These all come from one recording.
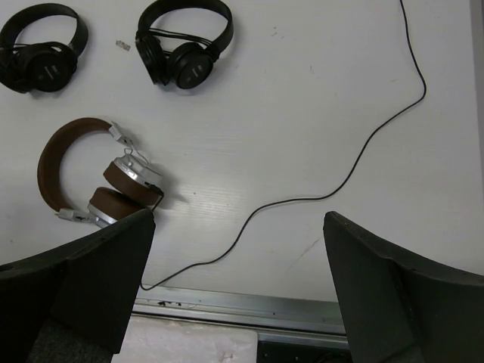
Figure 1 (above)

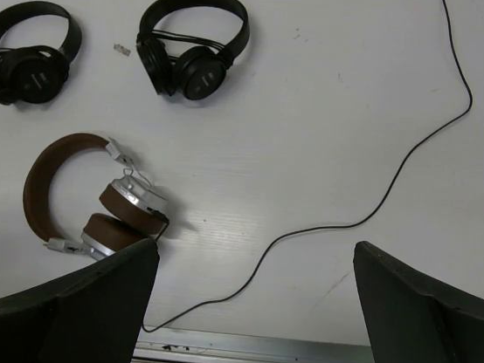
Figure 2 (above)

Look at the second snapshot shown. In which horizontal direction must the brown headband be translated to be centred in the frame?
right
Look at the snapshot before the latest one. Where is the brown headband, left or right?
left
